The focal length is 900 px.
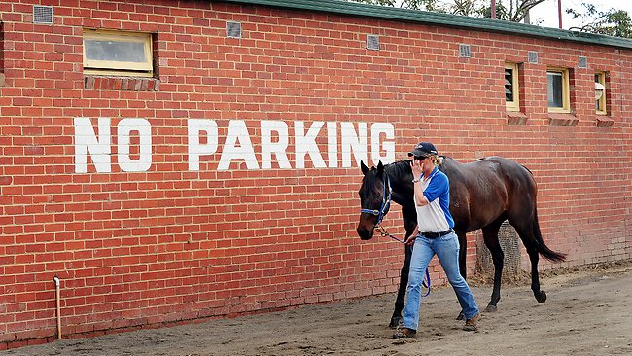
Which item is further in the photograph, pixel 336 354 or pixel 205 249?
pixel 205 249

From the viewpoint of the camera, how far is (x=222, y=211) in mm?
10406

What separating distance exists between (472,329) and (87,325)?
397 centimetres

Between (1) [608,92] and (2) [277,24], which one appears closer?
(2) [277,24]

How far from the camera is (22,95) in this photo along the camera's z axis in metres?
8.93

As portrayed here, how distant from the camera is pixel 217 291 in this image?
10320 mm

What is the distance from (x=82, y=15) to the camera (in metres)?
9.34

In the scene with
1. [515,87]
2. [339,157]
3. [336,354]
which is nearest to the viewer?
[336,354]

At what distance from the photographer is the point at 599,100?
15.8 metres

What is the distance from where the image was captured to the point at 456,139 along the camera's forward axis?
13016 mm

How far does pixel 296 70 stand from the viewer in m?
11.2

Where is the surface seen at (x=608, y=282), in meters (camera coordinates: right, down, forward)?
(4.31, 1.54, 13.25)

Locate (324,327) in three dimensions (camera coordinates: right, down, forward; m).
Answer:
(0.09, 1.63, 9.82)

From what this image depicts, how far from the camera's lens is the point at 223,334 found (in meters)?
9.51

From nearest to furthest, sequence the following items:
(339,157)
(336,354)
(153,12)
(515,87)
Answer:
(336,354) → (153,12) → (339,157) → (515,87)

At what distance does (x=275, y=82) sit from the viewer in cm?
1096

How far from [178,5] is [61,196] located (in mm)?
2547

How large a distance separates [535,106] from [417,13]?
2.94 meters

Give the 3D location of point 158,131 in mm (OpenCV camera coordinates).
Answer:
(-1734, -507, 9859)

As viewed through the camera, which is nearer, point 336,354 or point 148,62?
point 336,354

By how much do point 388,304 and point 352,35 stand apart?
3525mm

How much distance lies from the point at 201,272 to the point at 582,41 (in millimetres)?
8201

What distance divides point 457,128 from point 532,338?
15.6 ft
